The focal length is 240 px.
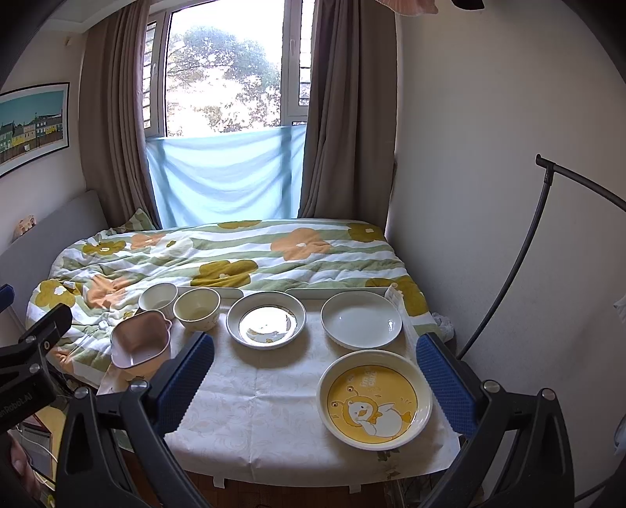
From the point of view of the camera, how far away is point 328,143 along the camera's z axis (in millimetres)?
1266

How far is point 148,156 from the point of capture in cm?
128.0

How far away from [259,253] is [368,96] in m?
1.11

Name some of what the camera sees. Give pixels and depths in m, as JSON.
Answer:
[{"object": "yellow duck plate", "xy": [375, 403], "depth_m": 0.349}, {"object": "smooth printed cloth", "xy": [258, 403], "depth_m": 0.352}]

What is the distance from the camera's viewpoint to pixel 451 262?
0.86m

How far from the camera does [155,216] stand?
1.49 metres

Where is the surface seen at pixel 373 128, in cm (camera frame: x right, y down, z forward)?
(35.4, -82.1, 124.1)

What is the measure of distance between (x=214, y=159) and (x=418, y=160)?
4.146 feet

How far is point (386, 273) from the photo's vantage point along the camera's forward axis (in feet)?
3.26

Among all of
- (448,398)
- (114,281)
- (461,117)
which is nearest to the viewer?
(448,398)

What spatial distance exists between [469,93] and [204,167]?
5.172 feet

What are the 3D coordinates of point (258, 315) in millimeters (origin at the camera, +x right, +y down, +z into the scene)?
(-129, 113, 531)

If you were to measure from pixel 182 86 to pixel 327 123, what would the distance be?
106.5 cm

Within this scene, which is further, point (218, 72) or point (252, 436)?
point (218, 72)

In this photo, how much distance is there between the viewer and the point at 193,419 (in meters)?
0.30

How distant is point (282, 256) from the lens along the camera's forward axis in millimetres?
1102

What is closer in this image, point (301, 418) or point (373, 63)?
point (301, 418)

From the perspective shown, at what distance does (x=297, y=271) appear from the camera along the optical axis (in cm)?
99.8
